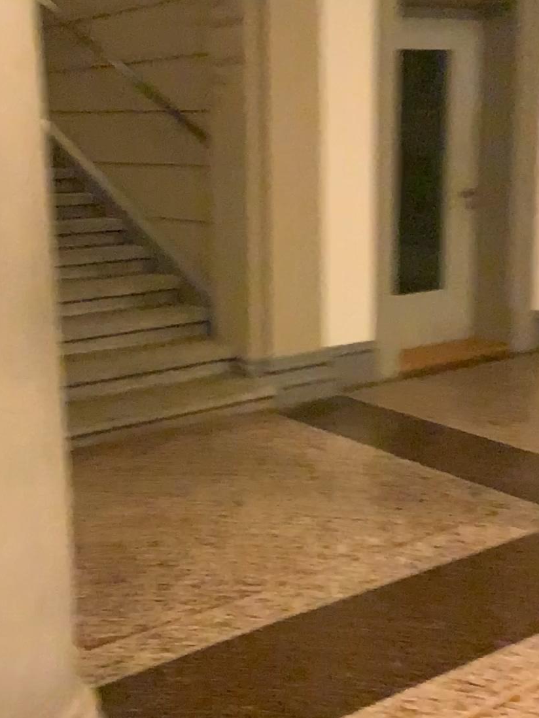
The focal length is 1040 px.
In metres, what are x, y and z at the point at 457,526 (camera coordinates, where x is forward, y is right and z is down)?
(3.91, 0.70, 0.62)

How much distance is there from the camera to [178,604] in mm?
3294

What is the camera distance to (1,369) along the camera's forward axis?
2052mm

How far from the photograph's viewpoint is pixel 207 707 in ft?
8.87

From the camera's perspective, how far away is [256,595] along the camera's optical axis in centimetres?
336

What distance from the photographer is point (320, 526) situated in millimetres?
3935

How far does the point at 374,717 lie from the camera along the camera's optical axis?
2649 millimetres

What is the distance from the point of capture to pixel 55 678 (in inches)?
88.7

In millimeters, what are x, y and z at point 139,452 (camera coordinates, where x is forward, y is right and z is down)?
(4799, -604, 434)

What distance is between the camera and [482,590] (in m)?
3.37

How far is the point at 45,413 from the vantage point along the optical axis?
2.16 m
